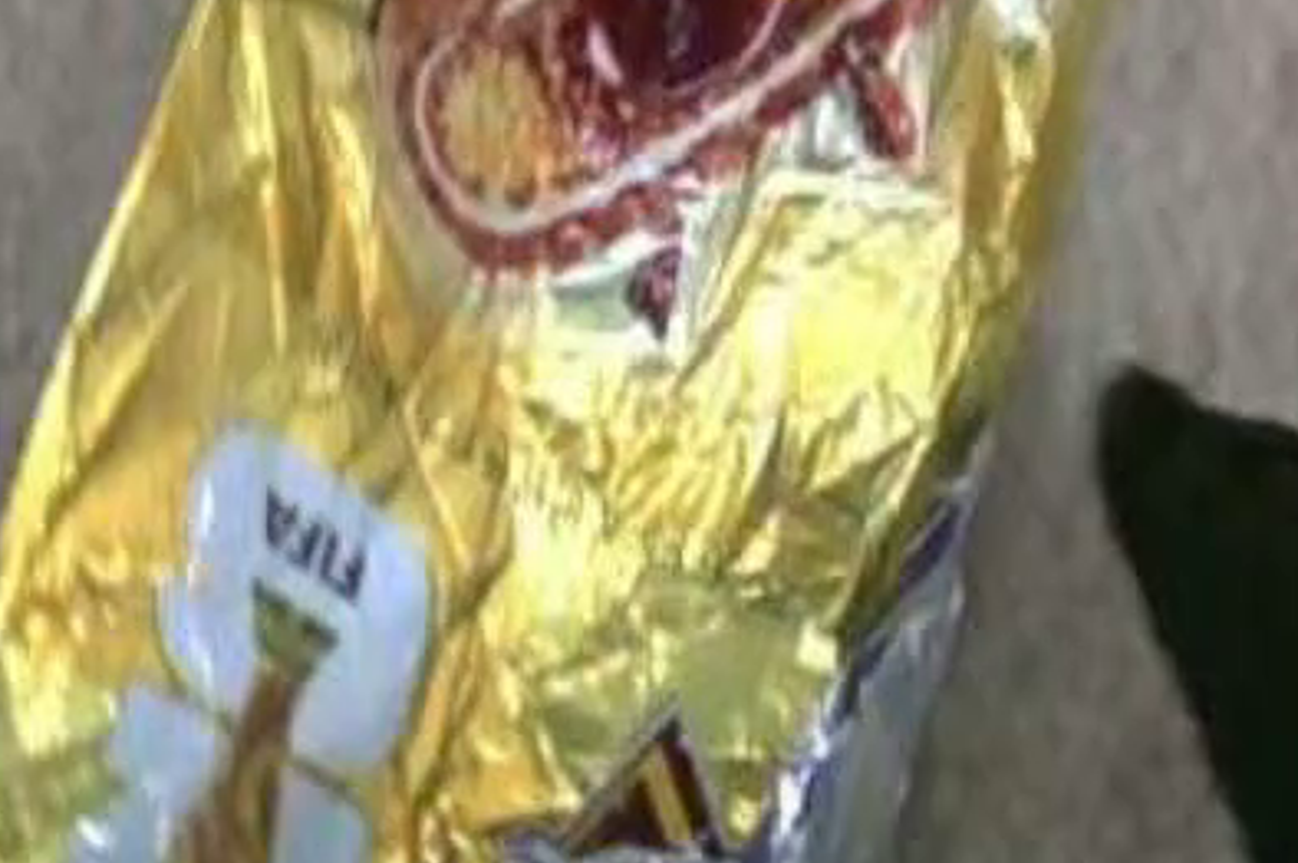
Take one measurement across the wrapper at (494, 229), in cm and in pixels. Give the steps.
True size ~ 6.5 cm
Edge pixels: (151, 109), (997, 405)
Size in the image = sqrt((997 - 151)**2 + (405 - 109)**2) = 896 px
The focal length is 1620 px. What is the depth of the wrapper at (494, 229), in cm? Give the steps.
Depth = focal length * true size / size in the image = 1620 * 6.5 / 896 = 11.8 cm
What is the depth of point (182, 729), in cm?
11.3
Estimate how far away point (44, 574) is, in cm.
11.5
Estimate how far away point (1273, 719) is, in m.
0.109
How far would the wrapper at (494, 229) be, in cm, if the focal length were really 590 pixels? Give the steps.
Depth = focal length * true size / size in the image = 590 * 6.5 / 896 = 4.3 cm
